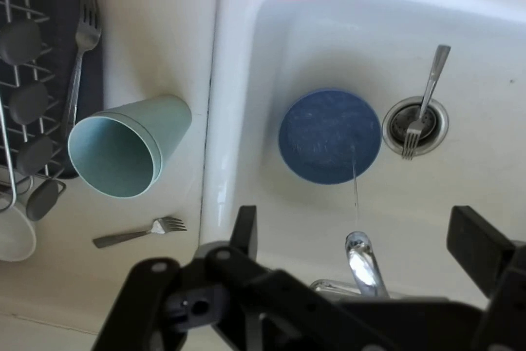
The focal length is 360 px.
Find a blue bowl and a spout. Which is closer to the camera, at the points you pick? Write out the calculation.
Blue bowl: pixel (329, 137), depth ~ 59.2 cm
Spout: pixel (366, 267), depth ~ 37.9 cm
Comparison: 37.9 < 59.2
Closer to the camera: spout
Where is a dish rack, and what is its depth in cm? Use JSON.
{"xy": [21, 102], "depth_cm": 39.0}
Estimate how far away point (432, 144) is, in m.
0.651
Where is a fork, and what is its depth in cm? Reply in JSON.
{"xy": [423, 105], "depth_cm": 61.6}
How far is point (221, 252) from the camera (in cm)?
11.5
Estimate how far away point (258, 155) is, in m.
0.623
